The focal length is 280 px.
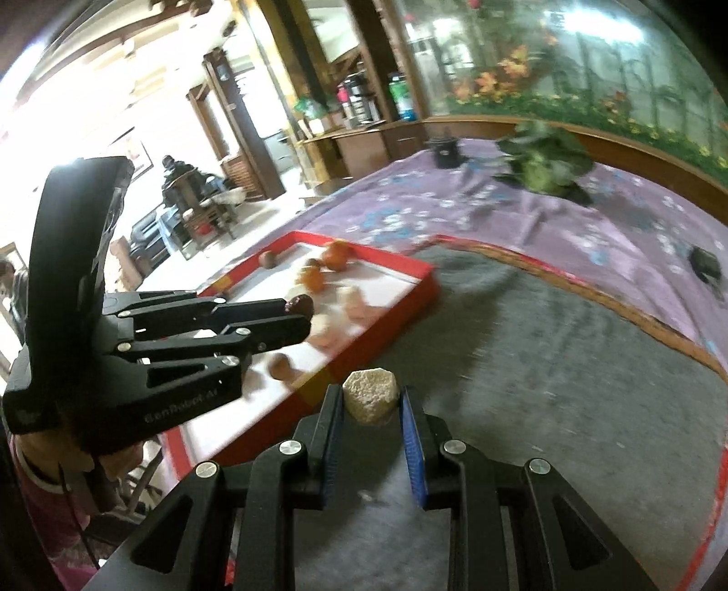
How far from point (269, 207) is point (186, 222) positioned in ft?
3.692

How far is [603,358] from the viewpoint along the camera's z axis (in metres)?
0.154

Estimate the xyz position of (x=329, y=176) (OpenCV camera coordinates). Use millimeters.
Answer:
(-299, -1191, 2042)

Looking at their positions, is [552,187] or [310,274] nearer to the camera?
[310,274]

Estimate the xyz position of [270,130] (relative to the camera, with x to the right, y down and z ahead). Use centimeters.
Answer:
(-146.1, -294.9, 336.9)

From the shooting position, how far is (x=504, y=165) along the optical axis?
440mm

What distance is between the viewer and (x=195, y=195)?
7.851ft

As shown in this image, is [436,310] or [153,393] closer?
[153,393]

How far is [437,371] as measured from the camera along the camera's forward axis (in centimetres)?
19.6

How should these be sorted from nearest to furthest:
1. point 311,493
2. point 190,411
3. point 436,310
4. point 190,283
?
1. point 311,493
2. point 190,411
3. point 436,310
4. point 190,283

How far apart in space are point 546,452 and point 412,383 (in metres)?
0.105

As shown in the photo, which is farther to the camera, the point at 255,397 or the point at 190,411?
the point at 255,397

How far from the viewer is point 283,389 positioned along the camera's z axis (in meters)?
0.211

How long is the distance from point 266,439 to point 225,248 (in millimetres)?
3055

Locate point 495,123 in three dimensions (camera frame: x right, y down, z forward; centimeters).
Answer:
(59.7, -92.2, 95.4)

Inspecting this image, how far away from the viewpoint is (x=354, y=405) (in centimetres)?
11.2

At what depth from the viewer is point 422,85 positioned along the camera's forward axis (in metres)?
1.089

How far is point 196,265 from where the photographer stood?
105.76 inches

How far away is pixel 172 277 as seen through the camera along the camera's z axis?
275.4 centimetres

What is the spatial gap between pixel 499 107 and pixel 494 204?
1.098m

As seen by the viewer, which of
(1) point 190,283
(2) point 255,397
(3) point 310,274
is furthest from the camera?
(1) point 190,283

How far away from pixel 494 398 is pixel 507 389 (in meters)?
0.011

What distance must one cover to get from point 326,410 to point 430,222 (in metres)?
0.316
